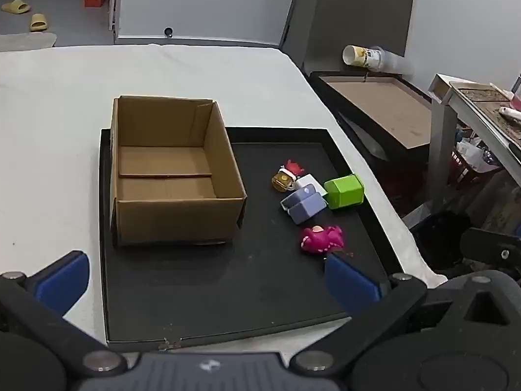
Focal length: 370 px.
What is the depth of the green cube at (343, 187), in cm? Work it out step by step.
Real span: about 4.4 cm
Edges: (341, 177), (347, 206)
Span in the image = sqrt((347 - 341)^2 + (206 - 177)^2) = 30 px
Distance from the camera = focal length * real span / span in the image = 370 * 4.4 / 30 = 54.3 cm
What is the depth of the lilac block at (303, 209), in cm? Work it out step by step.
Real span: about 5.3 cm
Edges: (291, 218), (323, 197)
Span in the image = sqrt((323 - 291)^2 + (218 - 197)^2) = 38 px
Distance from the camera = focal length * real span / span in the image = 370 * 5.3 / 38 = 51.6 cm
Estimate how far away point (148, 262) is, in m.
0.42
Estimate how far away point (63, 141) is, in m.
0.55
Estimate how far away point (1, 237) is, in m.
0.40
